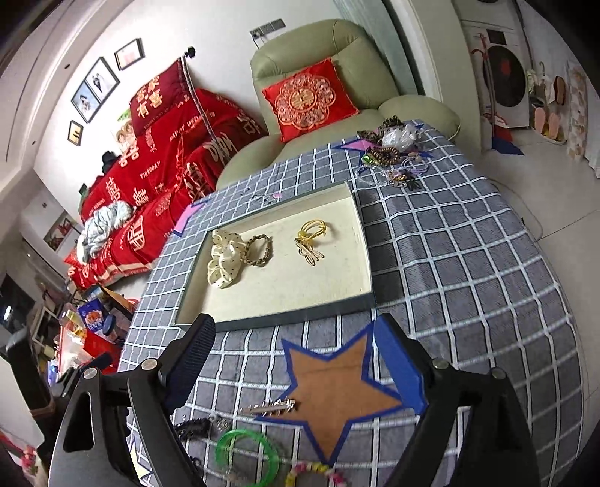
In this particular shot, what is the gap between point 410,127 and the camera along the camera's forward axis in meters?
0.340

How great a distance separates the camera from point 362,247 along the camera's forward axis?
29.4cm

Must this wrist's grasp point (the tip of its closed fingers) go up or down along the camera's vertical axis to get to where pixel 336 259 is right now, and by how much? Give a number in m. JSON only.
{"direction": "up", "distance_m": 0.032}

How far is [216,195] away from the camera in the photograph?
65.2 cm

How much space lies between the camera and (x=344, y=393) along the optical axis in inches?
7.53

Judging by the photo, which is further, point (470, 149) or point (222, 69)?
point (222, 69)

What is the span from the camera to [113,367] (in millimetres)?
540

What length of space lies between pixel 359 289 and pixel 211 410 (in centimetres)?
24.1

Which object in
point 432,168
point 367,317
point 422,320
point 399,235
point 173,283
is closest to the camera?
point 422,320

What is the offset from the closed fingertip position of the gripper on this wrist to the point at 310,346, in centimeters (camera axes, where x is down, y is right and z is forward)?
(6.4, 1.7, 11.1)

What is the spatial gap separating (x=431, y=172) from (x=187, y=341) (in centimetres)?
41.2

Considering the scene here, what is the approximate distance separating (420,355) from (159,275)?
0.579 meters

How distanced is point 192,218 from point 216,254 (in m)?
0.312

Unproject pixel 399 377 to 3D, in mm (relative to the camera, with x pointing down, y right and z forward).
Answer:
(49, 43, 77)

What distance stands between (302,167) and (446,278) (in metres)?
0.406

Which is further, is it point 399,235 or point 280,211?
point 280,211

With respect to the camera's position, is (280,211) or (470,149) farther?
(470,149)

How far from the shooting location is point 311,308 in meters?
0.235

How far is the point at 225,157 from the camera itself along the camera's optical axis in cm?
107.9

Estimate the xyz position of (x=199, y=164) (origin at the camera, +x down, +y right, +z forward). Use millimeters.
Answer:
(-439, -452, 982)

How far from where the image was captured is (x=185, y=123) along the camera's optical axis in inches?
53.65

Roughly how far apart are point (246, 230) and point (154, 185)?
1.739 metres

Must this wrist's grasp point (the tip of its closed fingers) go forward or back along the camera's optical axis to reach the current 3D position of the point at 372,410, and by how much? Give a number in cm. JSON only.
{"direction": "forward", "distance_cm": 3.9}

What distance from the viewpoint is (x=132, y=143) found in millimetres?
1543

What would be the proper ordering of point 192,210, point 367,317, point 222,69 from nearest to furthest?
point 367,317
point 192,210
point 222,69

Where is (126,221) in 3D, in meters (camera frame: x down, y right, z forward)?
(-0.304, -1.498, 1.648)

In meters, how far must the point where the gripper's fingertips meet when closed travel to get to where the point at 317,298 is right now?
0.148
